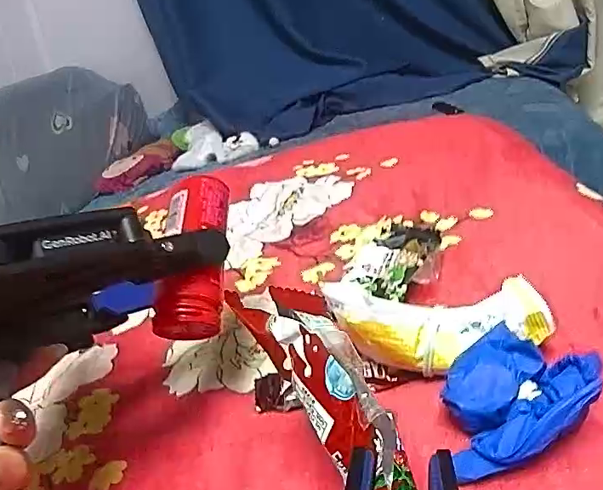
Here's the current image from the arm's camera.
Which one is closer to the lens, point (561, 113) or point (167, 443), in this image?
Point (167, 443) sits closer.
Which one is closer to the lens, point (407, 235) or point (103, 182), in this image?
Point (407, 235) sits closer.
Which one is closer to the lens, point (467, 400) or point (2, 179), in this image?
Point (467, 400) sits closer.
